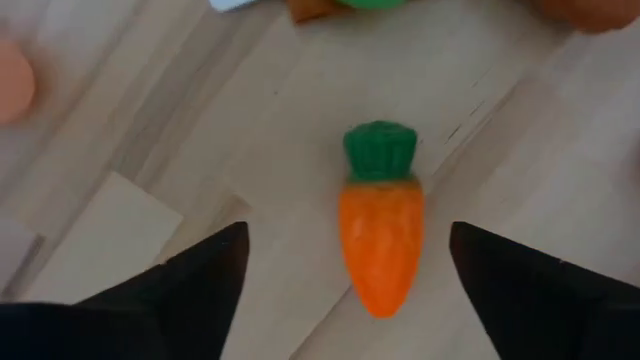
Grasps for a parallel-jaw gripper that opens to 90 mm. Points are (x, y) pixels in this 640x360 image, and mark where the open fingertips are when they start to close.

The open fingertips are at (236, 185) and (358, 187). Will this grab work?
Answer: No

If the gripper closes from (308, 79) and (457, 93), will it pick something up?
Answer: No

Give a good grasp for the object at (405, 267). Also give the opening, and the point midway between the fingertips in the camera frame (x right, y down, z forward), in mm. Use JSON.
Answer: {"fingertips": [[315, 213], [432, 212]], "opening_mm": 59, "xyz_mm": [26, 15, 162]}

